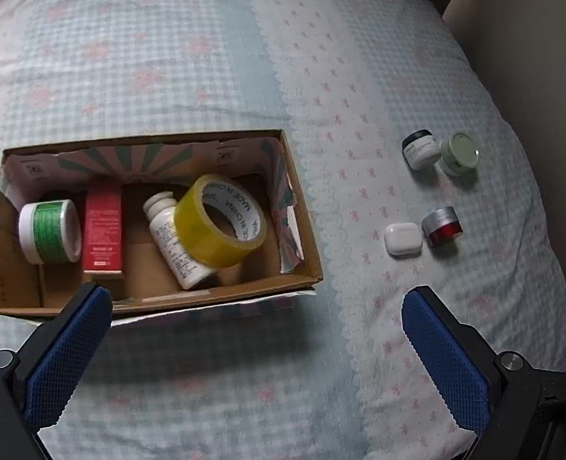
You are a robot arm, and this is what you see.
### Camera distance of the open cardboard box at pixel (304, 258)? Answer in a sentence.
The open cardboard box at pixel (304, 258) lies at roughly 34.1cm from the camera.

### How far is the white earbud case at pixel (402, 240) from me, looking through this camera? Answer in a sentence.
The z-distance from the camera to the white earbud case at pixel (402, 240) is 45.7cm.

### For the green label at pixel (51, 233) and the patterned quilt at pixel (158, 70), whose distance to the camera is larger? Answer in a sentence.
Comparing the patterned quilt at pixel (158, 70) and the green label at pixel (51, 233), the more distant object is the patterned quilt.

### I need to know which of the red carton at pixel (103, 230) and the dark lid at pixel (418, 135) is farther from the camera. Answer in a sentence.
Comparing the red carton at pixel (103, 230) with the dark lid at pixel (418, 135), the object at greater depth is the dark lid.

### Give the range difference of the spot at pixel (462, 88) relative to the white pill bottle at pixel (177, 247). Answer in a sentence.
The depth gap between the white pill bottle at pixel (177, 247) and the farther spot at pixel (462, 88) is 26.6cm.

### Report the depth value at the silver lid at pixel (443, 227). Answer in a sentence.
The camera sees the silver lid at pixel (443, 227) at a depth of 45.1cm.

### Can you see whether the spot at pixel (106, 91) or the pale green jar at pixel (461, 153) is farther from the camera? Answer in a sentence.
In terms of distance to the camera, between the spot at pixel (106, 91) and the pale green jar at pixel (461, 153) the larger belongs to the pale green jar at pixel (461, 153).

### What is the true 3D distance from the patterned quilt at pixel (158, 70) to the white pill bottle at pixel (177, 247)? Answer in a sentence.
Going straight from the patterned quilt at pixel (158, 70) to the white pill bottle at pixel (177, 247) covers 28.3cm.

